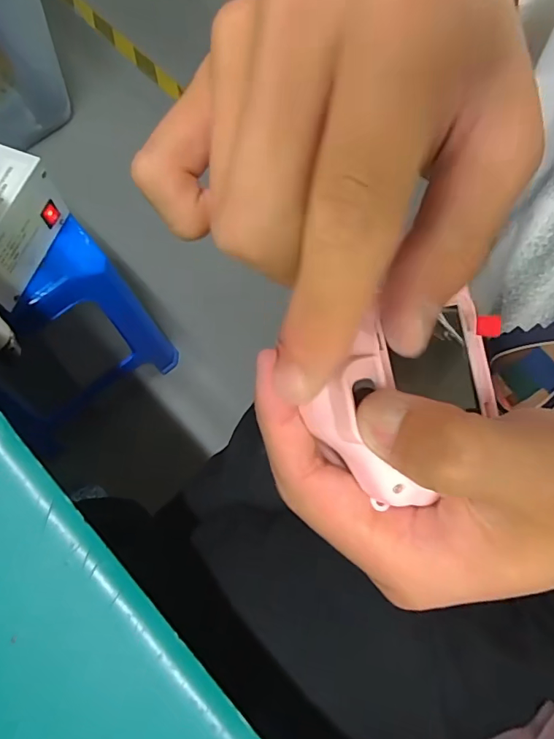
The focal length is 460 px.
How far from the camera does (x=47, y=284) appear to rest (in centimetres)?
57.0

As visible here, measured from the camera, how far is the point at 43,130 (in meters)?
1.107

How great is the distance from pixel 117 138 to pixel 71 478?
38.60 inches

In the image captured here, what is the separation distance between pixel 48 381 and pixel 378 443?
0.894 metres

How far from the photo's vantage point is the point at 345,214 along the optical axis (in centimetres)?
9.1

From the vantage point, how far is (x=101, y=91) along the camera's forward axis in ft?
3.957

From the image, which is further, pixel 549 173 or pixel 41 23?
pixel 41 23

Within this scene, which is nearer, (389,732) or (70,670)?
(70,670)

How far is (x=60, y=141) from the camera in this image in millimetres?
1143

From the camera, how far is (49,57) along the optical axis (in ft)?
3.267

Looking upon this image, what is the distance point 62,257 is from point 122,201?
0.745 metres

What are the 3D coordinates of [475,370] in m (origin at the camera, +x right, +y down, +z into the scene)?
(0.063, 0.000, 0.153)

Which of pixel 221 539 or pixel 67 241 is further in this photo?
pixel 67 241

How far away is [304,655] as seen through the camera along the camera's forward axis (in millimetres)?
281

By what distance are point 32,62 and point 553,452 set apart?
49.55 inches

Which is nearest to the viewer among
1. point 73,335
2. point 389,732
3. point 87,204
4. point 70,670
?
point 70,670

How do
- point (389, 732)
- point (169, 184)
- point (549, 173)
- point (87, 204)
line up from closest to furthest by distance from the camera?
point (169, 184) < point (549, 173) < point (389, 732) < point (87, 204)

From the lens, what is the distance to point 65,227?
0.585m

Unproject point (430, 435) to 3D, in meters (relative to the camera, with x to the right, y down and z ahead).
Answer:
(0.036, 0.016, 0.115)

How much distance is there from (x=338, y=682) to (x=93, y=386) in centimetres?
79.6

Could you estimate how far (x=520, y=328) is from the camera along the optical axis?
0.270 meters

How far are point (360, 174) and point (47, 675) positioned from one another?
0.993 feet

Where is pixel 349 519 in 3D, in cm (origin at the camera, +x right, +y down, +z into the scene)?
(2.1, 4.4, 14.1)
